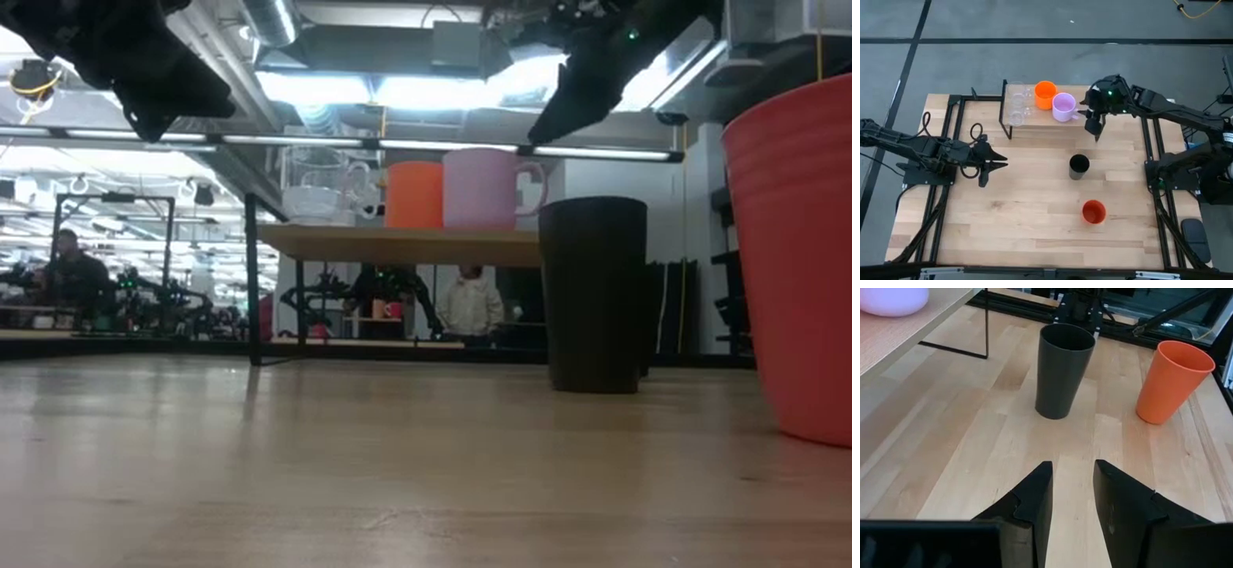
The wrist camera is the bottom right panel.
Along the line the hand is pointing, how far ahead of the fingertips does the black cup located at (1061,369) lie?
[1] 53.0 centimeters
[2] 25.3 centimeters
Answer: 2
